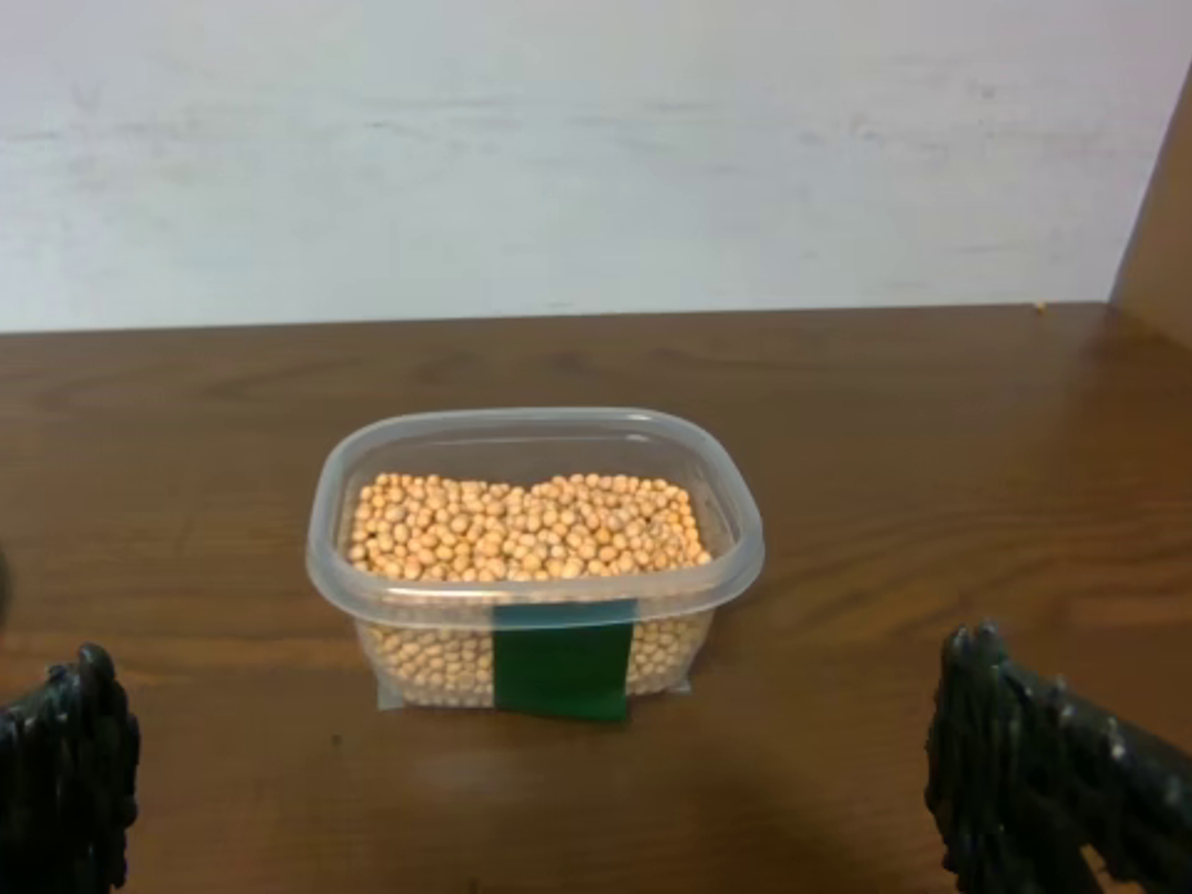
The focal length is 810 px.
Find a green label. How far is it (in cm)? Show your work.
Pixel: (557, 659)
Endpoints: (495, 659), (627, 659)
Size in pixels = 627 − 495 = 132 px
True size ≈ 4.5 cm
Distance from the camera = focal length × true size / size in pixels = 810 × 4.5 / 132 = 27.6 cm
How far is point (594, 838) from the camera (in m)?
0.26
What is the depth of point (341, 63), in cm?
51.9
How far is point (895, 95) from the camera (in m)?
0.56
